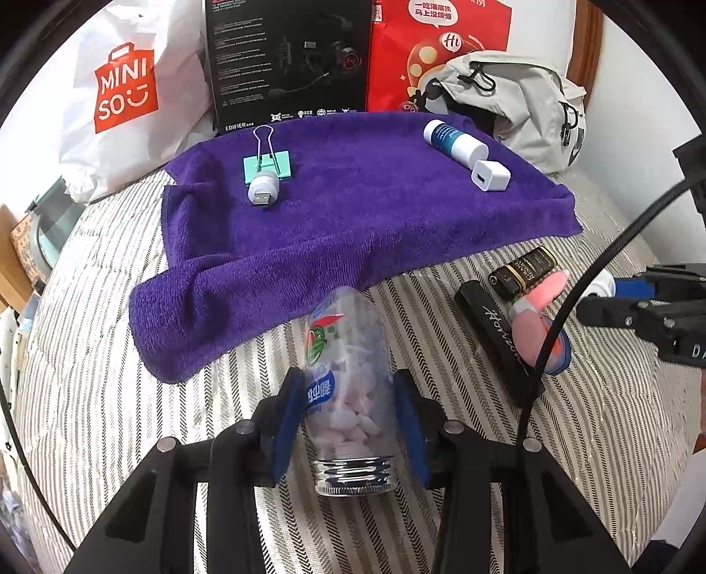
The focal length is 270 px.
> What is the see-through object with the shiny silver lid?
It is a clear bottle holding small pale pink and white pieces.
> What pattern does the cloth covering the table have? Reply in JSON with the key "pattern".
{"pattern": "striped"}
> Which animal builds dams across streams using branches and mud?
The beaver
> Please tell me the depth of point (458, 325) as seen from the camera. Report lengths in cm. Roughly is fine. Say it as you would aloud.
fourteen centimetres
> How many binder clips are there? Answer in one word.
One
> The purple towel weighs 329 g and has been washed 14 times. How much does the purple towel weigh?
329 g
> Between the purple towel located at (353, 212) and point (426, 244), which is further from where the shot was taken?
the purple towel located at (353, 212)
